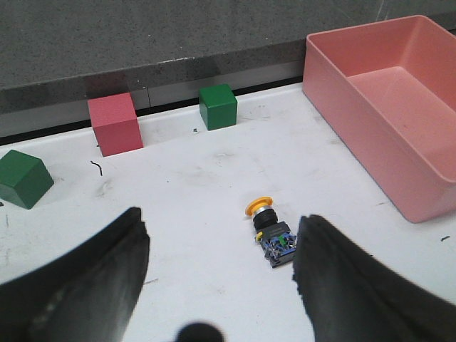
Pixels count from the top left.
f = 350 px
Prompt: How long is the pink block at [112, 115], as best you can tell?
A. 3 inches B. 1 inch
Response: A

